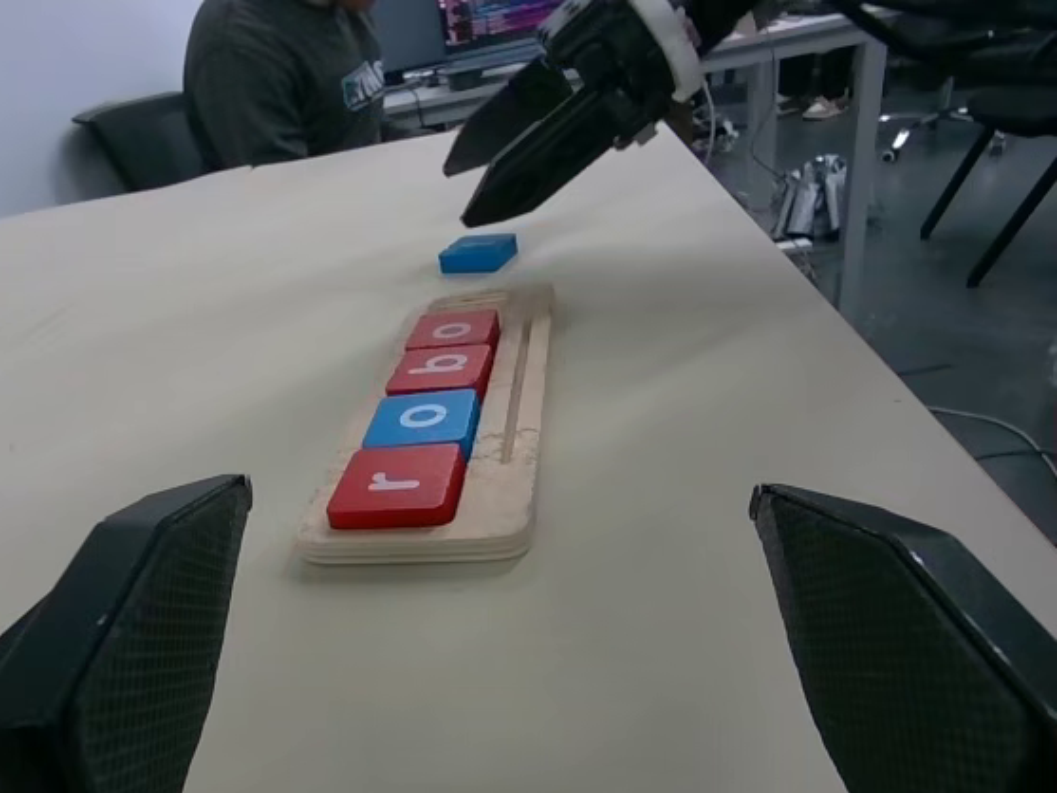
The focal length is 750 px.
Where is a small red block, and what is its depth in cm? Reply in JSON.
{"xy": [408, 484], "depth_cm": 19.6}
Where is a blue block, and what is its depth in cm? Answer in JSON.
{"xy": [422, 418], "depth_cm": 22.5}
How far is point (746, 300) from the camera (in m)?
0.285
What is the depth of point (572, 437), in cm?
22.8
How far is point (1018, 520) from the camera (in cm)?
16.7
